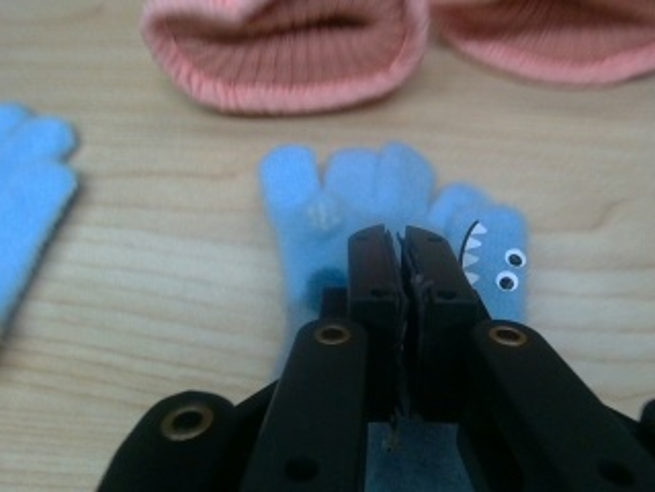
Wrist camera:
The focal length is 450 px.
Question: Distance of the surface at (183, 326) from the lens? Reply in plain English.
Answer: The camera is separated from the surface at (183, 326) by 13.7 centimeters.

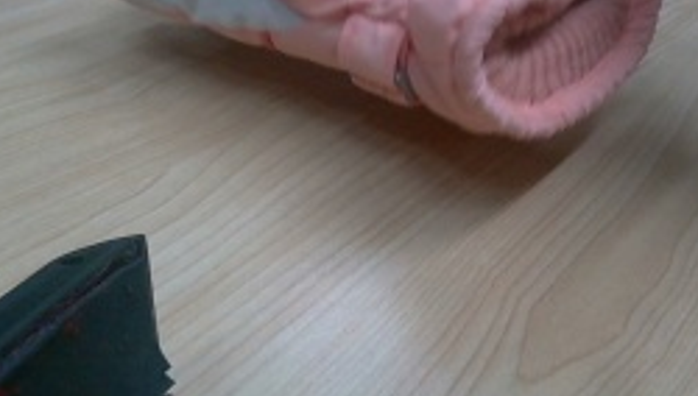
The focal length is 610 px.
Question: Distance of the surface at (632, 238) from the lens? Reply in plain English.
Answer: The camera is separated from the surface at (632, 238) by 17.6 centimeters.

